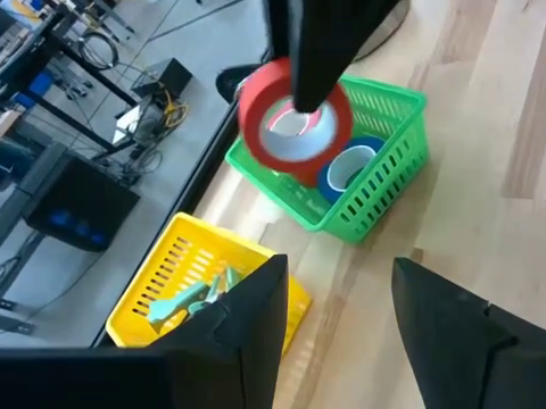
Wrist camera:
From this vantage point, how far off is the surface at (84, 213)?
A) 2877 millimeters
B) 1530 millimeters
A
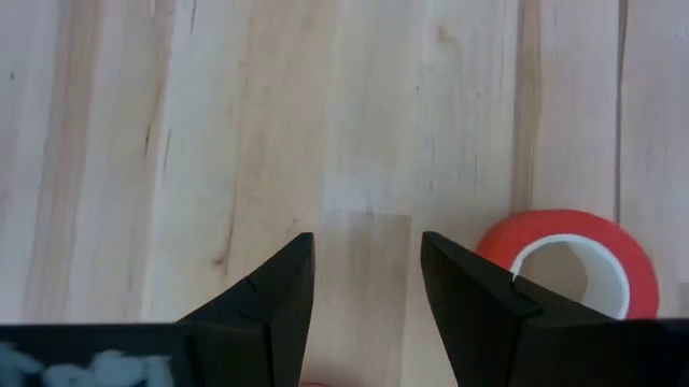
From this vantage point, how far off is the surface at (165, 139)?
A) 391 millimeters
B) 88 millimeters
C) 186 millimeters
C
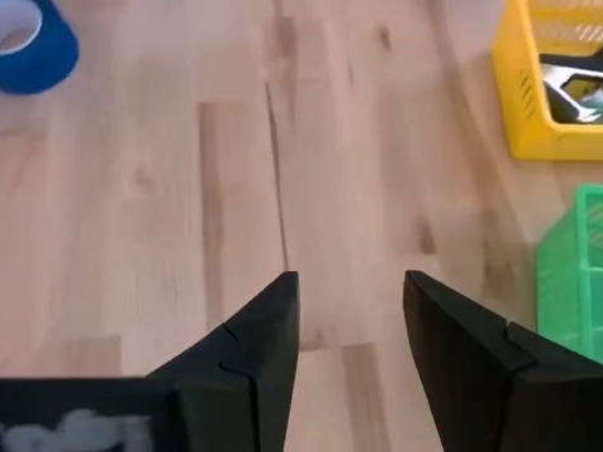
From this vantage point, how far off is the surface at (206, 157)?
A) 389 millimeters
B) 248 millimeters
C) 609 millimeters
B
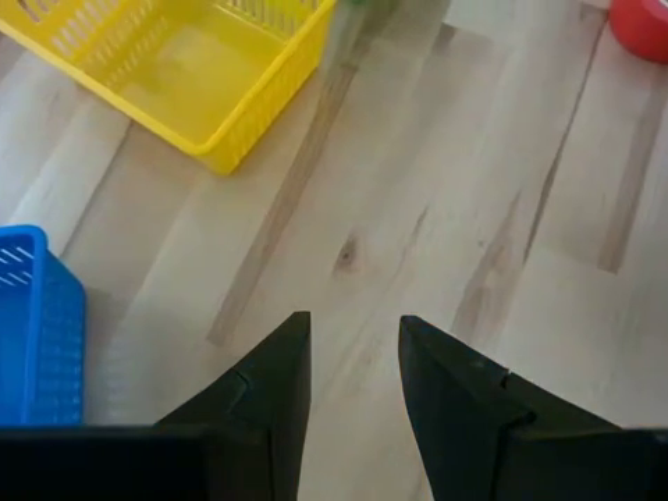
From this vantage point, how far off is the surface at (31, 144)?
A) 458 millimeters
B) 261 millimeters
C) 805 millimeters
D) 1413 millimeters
B
